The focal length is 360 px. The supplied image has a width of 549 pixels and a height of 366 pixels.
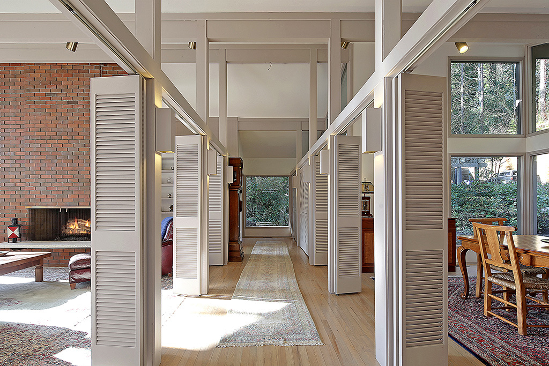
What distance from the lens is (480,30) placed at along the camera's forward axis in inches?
190

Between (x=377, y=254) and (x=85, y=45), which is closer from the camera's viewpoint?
(x=377, y=254)

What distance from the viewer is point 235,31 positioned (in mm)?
5117

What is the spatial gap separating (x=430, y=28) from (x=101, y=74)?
274 inches

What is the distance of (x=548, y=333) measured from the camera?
3135 millimetres

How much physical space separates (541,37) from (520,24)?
0.32 m

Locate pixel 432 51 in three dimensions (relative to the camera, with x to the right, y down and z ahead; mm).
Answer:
(918, -764, 2096)

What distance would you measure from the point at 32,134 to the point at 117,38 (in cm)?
622

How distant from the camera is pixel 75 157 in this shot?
22.8 ft

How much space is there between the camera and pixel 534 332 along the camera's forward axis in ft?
10.4

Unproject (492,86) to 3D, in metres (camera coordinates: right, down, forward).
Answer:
(4.29, -1.91, 7.13)

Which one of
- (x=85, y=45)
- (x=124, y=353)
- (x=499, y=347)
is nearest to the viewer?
(x=124, y=353)

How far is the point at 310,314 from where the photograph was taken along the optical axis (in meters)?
3.74

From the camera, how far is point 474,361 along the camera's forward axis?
8.57 ft

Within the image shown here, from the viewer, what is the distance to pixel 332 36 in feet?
16.7

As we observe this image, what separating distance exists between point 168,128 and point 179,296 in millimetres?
2641

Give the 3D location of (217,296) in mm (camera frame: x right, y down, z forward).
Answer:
(-713, 1413, 4520)

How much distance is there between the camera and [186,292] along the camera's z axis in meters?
4.54

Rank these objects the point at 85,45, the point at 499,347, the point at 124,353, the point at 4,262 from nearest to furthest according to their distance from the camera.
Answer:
the point at 124,353
the point at 499,347
the point at 4,262
the point at 85,45

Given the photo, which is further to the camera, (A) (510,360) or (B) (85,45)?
(B) (85,45)

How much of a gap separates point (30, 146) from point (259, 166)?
6.94 metres

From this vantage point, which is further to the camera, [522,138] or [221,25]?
[522,138]

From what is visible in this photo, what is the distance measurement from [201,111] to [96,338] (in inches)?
123
